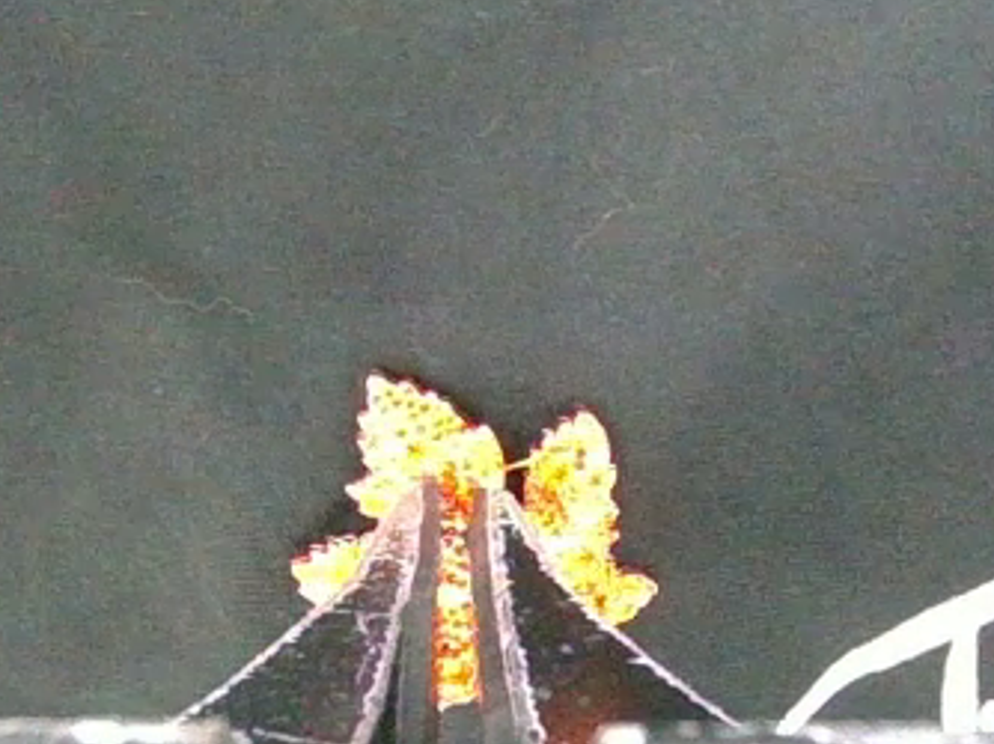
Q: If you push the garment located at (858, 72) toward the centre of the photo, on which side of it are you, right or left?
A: Right
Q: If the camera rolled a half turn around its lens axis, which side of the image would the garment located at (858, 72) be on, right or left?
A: Left
